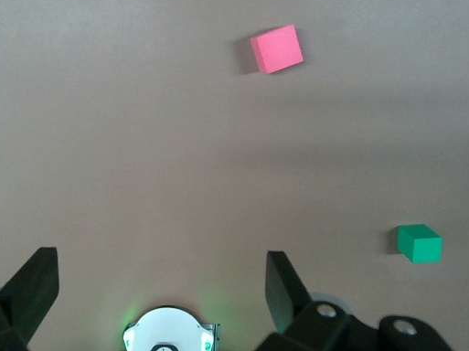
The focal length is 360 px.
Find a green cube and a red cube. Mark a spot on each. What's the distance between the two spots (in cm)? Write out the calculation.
Green cube: at (420, 243), depth ≈ 63.5 cm
Red cube: at (278, 49), depth ≈ 54.7 cm
Difference across the image ≈ 43.2 cm
Depth difference = 63.5 - 54.7 = 8.8 cm
Straight-line distance = √(difference across the image² + depth difference²) = √(43.2² + 8.8²) = 44.1 cm
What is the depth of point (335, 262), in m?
0.702
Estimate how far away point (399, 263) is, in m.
0.700
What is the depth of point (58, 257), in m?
0.711
